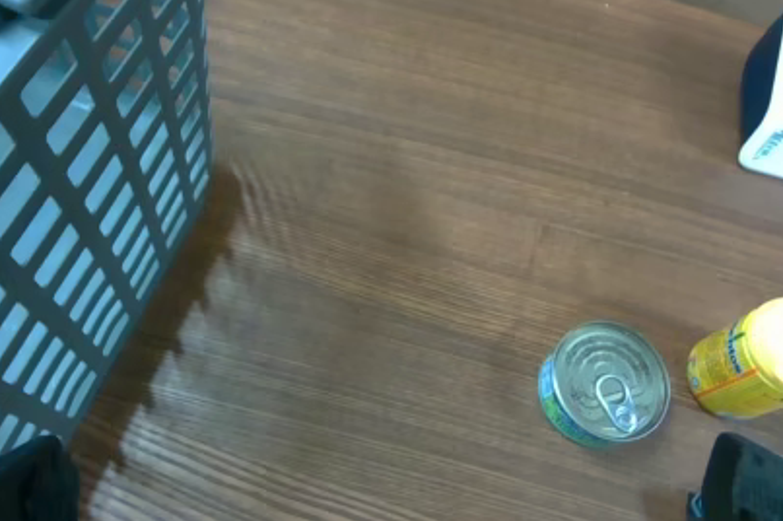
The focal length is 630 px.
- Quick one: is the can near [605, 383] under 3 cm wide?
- No.
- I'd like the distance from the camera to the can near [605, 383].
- Estimated at 38.9 cm.
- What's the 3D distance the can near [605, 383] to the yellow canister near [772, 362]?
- Roughly 9.2 cm in a straight line.
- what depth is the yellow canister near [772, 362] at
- Somewhere near 34.7 cm.
